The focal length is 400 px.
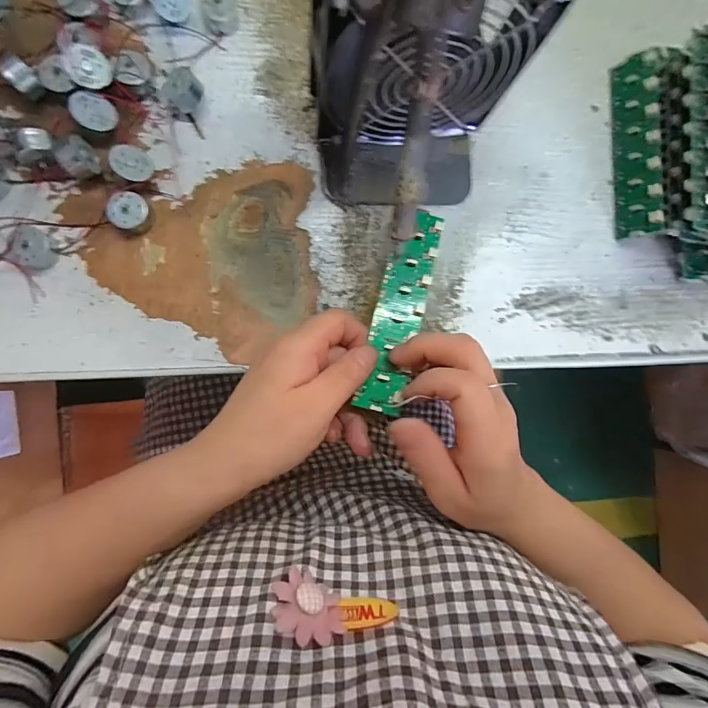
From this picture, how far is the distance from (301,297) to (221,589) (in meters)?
0.178

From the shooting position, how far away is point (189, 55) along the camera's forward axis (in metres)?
0.269

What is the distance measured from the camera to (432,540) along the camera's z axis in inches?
9.26

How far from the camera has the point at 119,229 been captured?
25.9cm

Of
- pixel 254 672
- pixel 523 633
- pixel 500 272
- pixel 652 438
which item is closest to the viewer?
pixel 254 672

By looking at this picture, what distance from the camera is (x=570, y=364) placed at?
0.301 meters

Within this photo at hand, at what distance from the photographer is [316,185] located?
0.918ft

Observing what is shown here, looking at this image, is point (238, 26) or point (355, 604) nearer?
point (355, 604)

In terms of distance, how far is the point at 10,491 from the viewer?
49.2cm

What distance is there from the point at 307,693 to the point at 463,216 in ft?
0.962

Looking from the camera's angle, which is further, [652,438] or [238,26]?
[652,438]

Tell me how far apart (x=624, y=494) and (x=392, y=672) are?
1.150m

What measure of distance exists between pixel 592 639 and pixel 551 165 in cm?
30.8

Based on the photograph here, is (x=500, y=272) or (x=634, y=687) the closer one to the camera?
(x=634, y=687)

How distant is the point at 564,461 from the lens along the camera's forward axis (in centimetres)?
101.6

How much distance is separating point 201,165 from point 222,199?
0.026 meters

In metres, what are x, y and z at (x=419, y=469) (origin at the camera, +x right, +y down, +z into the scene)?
(0.036, 0.063, 0.217)

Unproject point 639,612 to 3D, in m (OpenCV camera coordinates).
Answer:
(0.195, 0.177, 0.272)

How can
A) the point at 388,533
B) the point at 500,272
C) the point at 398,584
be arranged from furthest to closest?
the point at 500,272 → the point at 388,533 → the point at 398,584

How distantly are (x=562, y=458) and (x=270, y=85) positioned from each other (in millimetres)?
1051

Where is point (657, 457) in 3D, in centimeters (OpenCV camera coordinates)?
(77.5, 26.5, 101.5)

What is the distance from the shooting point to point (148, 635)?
17.8 centimetres

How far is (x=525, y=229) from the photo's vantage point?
29.9 centimetres
